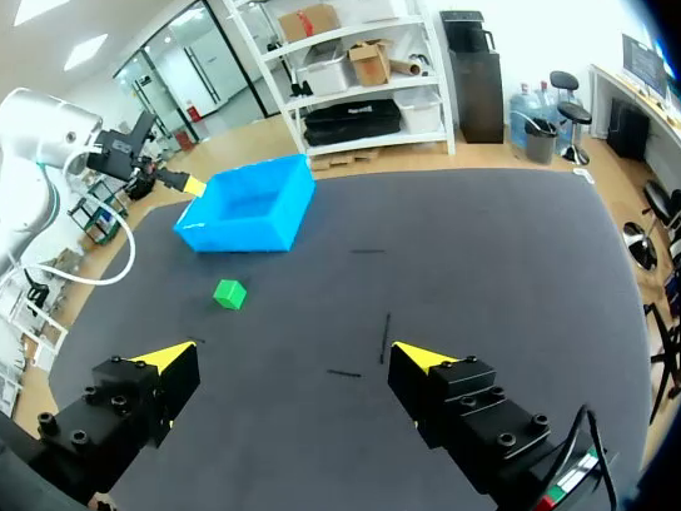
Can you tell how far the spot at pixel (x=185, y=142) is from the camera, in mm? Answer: 3532 mm from the camera.
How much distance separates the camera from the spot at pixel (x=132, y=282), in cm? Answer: 47.2 cm from the camera.
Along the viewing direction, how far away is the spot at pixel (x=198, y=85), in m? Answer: The camera is 3.087 m from the spot at pixel (x=198, y=85).
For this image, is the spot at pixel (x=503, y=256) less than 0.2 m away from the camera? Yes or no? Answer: no
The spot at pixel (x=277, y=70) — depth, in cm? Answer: The camera is 282.3 cm from the spot at pixel (x=277, y=70).
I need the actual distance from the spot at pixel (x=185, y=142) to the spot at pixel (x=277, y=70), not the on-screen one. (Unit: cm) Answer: roughly 195.5 cm
